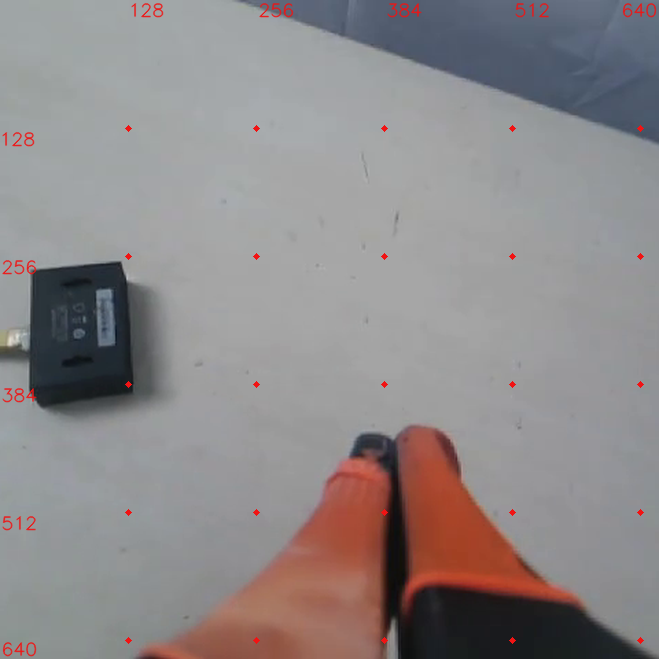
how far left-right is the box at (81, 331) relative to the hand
18.7 centimetres to the left
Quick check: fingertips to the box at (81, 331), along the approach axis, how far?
27.7 centimetres
